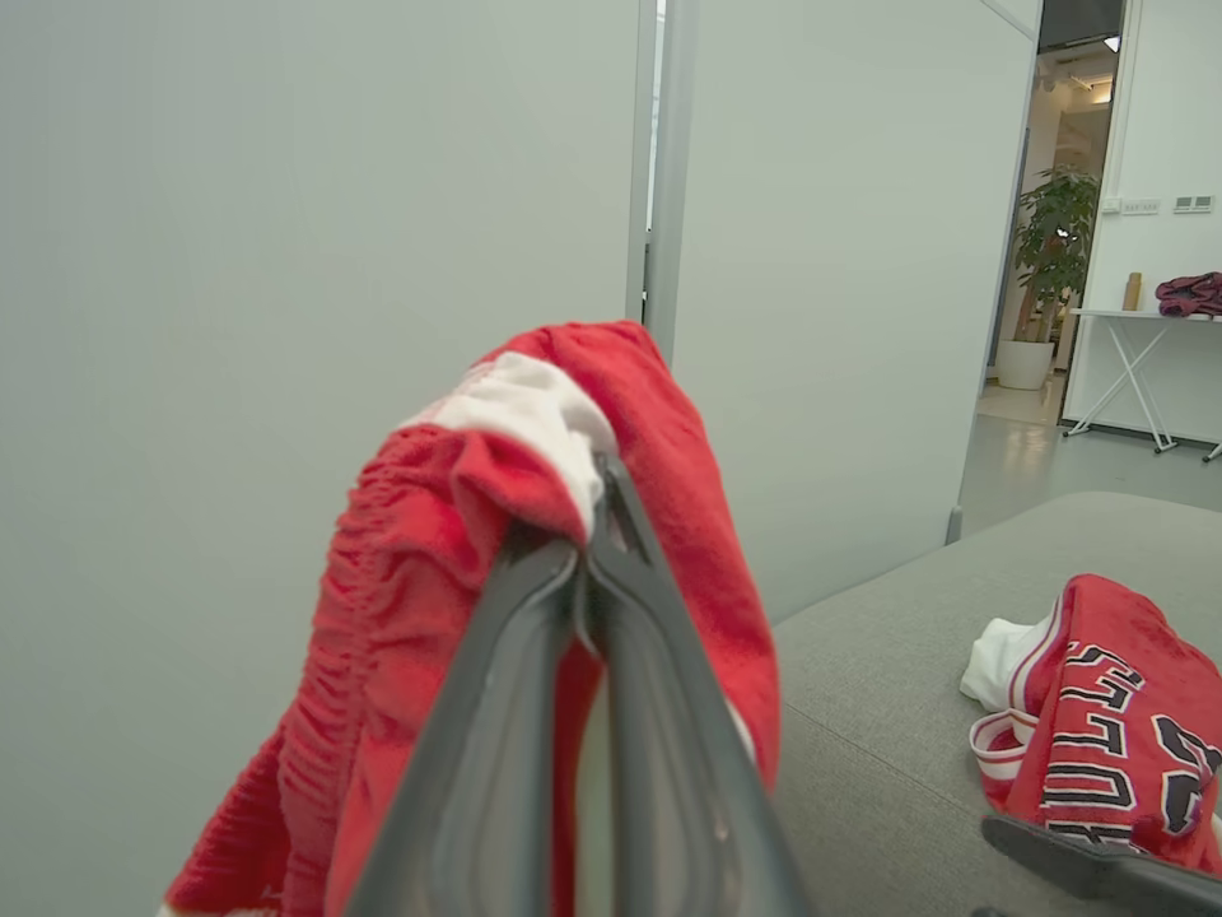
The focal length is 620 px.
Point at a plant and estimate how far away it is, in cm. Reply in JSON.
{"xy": [1060, 205], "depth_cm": 392.7}
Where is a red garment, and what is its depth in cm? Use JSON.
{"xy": [455, 479], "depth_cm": 8.3}
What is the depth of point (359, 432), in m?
0.586
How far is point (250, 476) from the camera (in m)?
0.536
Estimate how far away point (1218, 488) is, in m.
2.707
